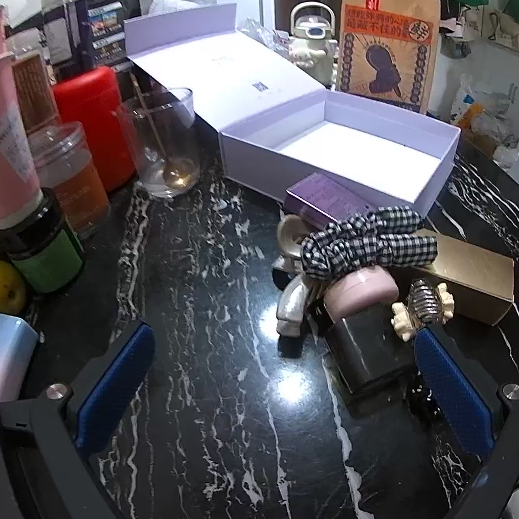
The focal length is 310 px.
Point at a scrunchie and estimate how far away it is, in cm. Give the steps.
Location: (375, 239)
Edge pixels: (362, 214), (371, 265)
Span in pixels = sqrt((371 - 362)^2 + (265 - 214)^2) = 52 px
Real span ≈ 3.4 cm
Distance from the camera = focal length * real span / span in pixels = 310 * 3.4 / 52 = 20.3 cm
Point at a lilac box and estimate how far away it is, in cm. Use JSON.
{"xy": [284, 128], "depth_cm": 41.7}
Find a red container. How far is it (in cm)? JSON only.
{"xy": [88, 100], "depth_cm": 27.9}
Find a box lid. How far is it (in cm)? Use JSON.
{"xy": [235, 79], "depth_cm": 39.7}
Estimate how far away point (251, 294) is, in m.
0.244
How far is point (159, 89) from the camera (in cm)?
36.3
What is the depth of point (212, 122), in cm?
33.8
